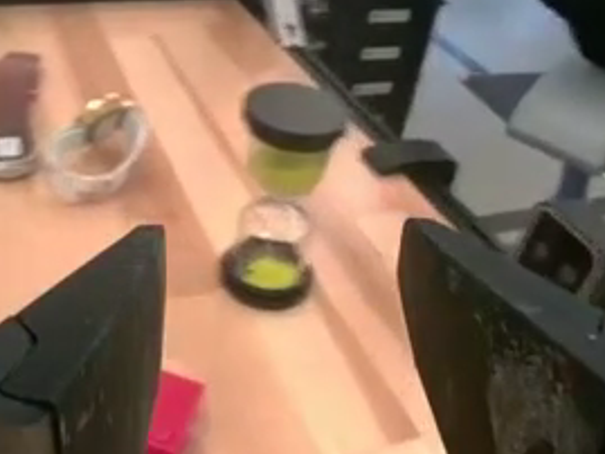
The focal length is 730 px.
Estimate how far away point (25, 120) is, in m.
0.438
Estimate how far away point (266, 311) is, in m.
0.347
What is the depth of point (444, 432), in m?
0.091
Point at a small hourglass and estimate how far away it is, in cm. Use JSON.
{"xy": [293, 113], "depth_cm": 31.4}
